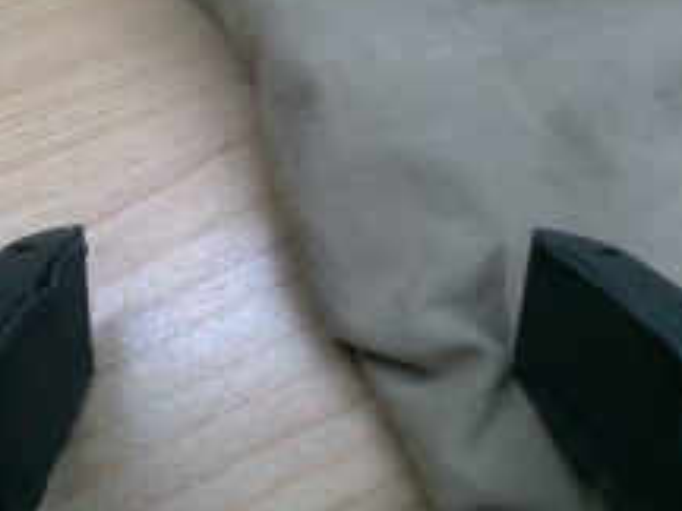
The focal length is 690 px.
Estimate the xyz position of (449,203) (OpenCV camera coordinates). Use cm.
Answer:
(1.5, -0.8, 10.4)

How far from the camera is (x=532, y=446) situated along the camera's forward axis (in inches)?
3.53

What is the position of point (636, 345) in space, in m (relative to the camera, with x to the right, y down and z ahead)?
(0.030, 0.009, 0.077)

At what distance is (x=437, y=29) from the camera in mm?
127

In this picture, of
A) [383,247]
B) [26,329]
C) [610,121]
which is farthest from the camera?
[610,121]

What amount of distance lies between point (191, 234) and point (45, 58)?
2.01 inches

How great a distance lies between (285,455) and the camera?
0.101 metres

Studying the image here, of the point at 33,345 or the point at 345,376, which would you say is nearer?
the point at 33,345

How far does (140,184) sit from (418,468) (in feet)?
0.217

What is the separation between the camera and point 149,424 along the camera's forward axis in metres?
0.099

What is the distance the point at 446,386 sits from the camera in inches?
3.62

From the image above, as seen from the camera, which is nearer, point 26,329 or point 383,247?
point 26,329

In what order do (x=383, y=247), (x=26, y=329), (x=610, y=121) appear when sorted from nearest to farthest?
(x=26, y=329)
(x=383, y=247)
(x=610, y=121)

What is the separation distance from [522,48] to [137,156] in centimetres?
7.3

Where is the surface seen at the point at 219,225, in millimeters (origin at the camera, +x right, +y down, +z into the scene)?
(-21, -5, 117)

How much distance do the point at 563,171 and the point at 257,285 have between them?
5.2 centimetres

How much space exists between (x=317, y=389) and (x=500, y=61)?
2.65 inches

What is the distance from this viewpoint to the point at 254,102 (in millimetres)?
132

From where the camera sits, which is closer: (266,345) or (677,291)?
(677,291)

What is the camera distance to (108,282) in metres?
0.109

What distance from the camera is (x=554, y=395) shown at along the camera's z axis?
9.0cm

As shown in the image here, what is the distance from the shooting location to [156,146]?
123 mm
